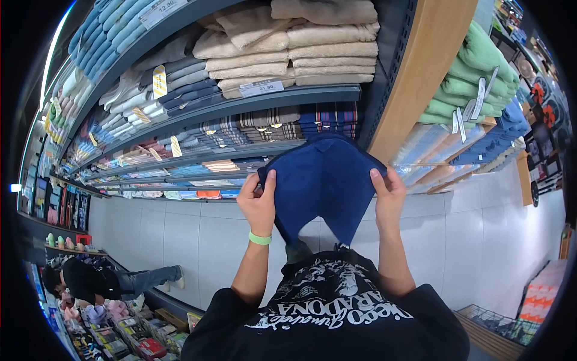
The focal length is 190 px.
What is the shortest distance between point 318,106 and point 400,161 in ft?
1.22

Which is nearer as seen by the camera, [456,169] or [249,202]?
[249,202]

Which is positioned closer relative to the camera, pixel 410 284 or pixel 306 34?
pixel 306 34

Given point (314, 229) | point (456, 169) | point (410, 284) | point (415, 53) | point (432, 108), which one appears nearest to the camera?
point (415, 53)

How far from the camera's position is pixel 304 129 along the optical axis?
1.819ft

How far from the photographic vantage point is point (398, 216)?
31.2 centimetres

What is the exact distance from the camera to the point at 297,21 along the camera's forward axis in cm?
25.5

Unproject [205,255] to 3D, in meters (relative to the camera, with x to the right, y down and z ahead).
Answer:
(-0.883, 0.722, 1.563)

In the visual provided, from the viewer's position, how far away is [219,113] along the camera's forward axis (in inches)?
19.59

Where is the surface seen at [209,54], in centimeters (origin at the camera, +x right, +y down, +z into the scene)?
(-17.0, -25.2, 27.1)

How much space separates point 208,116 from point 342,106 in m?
0.40

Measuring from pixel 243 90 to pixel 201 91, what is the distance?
0.368ft

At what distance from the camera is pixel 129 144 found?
55.2 cm

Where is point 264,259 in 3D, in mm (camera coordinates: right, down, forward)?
(-67, 165, 368)

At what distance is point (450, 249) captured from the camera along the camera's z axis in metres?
1.10

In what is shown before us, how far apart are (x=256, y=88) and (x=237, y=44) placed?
128 millimetres

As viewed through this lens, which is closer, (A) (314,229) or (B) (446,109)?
(B) (446,109)

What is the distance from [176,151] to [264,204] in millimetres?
488

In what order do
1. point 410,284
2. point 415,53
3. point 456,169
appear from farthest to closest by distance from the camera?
point 456,169 → point 410,284 → point 415,53

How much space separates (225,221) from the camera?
158.0cm

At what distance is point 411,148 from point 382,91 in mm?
313

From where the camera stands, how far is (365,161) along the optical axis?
1.136ft

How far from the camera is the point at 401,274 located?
0.31 m
